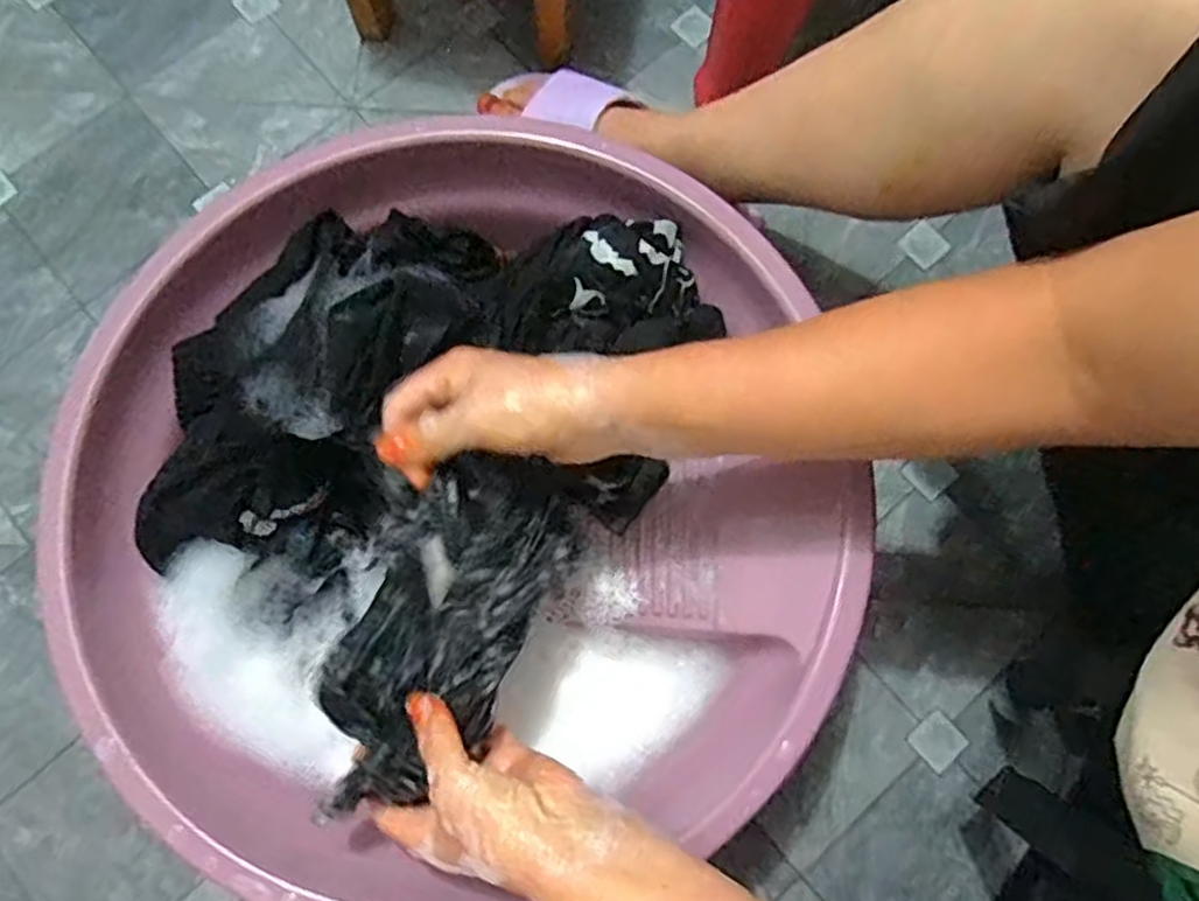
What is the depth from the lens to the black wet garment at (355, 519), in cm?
47.2
